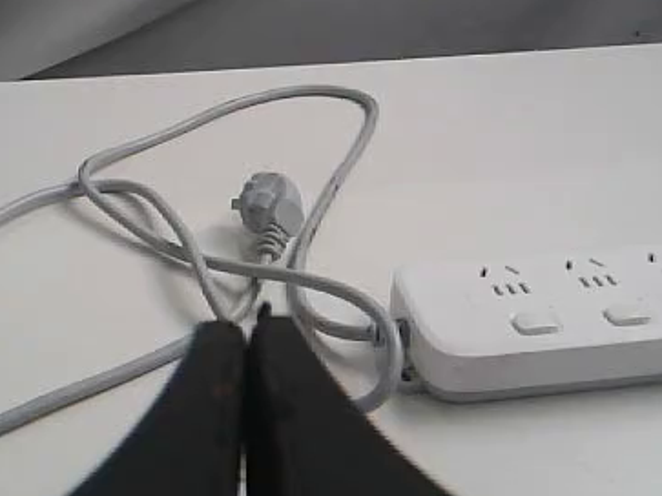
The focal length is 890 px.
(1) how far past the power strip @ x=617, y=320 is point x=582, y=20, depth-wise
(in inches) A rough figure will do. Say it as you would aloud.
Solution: twenty-eight inches
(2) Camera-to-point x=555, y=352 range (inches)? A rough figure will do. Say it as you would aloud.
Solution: fifteen inches
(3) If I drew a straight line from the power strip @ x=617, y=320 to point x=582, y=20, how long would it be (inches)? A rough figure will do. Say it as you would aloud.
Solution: thirty-one inches
